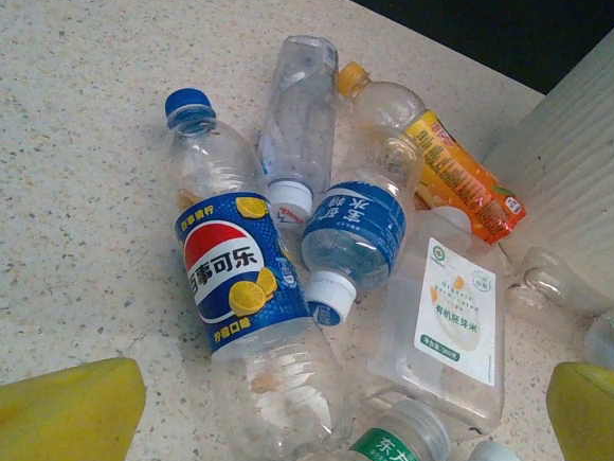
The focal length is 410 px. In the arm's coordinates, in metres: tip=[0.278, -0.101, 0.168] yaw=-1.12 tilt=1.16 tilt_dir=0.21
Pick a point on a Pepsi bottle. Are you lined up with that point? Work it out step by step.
Pepsi bottle: at (228, 268)
Where the gripper would land, going straight down: (198, 457)
Gap right in the picture ≈ -0.014 m (measured parallel to the ground, though from here the point appears right of the landing spot)
Gap up in the picture ≈ 0.078 m
Picture right, in the arm's axes = (cos(yaw), sin(yaw)) = (cos(-1.12), sin(-1.12)) = (0.436, -0.900)
Picture up, in the arm's axes = (-sin(yaw), cos(yaw)) = (0.900, 0.436)
Move = gap right · picture right + gap up · picture up = -0.014 · (0.436, -0.900) + 0.078 · (0.900, 0.436) = (0.064, 0.047) m
Target = tip + move = (0.278, -0.101) + (0.064, 0.047) = (0.342, -0.054) m
Length of the move = √(0.064² + 0.047²) = 0.079 m
Lined up (within 0.02 m)? 0.079 ≥ 0.02, so no
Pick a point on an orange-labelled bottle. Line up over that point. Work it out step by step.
Orange-labelled bottle: at (461, 178)
Where the gripper would land, going straight down: (198, 457)
Gap right in the picture ≈ 0.162 m
Gap up in the picture ≈ 0.216 m
Picture right, in the arm's axes = (cos(yaw), sin(yaw)) = (cos(-1.12), sin(-1.12)) = (0.436, -0.900)
Picture up, in the arm's axes = (-sin(yaw), cos(yaw)) = (0.900, 0.436)
Move = gap right · picture right + gap up · picture up = 0.162 · (0.436, -0.900) + 0.216 · (0.900, 0.436) = (0.265, -0.052) m
Target = tip + move = (0.278, -0.101) + (0.265, -0.052) = (0.543, -0.153) m
Length of the move = √(0.265² + (-0.052)²) = 0.270 m
Lined up already (within 0.02 m)? 0.270 ≥ 0.02, so no
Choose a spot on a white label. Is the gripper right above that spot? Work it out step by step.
White label: at (450, 316)
Where the gripper would land, going straight down: (198, 457)
Gap right in the picture ≈ 0.130 m
Gap up in the picture ≈ 0.084 m
Picture right, in the arm's axes = (cos(yaw), sin(yaw)) = (cos(-1.12), sin(-1.12)) = (0.436, -0.900)
Picture up, in the arm's axes = (-sin(yaw), cos(yaw)) = (0.900, 0.436)
Move = gap right · picture right + gap up · picture up = 0.130 · (0.436, -0.900) + 0.084 · (0.900, 0.436) = (0.132, -0.080) m
Target = tip + move = (0.278, -0.101) + (0.132, -0.080) = (0.410, -0.181) m
Length of the move = √(0.132² + (-0.080)²) = 0.154 m
Lined up (within 0.02 m)? 0.154 ≥ 0.02, so no
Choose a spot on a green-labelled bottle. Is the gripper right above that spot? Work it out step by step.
Green-labelled bottle: at (392, 454)
Where the gripper would land, going straight down: (198, 457)
Gap right in the picture ≈ 0.084 m
Gap up in the picture ≈ 0.004 m
Picture right, in the arm's axes = (cos(yaw), sin(yaw)) = (cos(-1.12), sin(-1.12)) = (0.436, -0.900)
Picture up, in the arm's axes = (-sin(yaw), cos(yaw)) = (0.900, 0.436)
Move = gap right · picture right + gap up · picture up = 0.084 · (0.436, -0.900) + 0.004 · (0.900, 0.436) = (0.040, -0.074) m
Target = tip + move = (0.278, -0.101) + (0.040, -0.074) = (0.318, -0.175) m
Length of the move = √(0.040² + (-0.074)²) = 0.084 m
Lined up (within 0.02 m)? 0.084 ≥ 0.02, so no
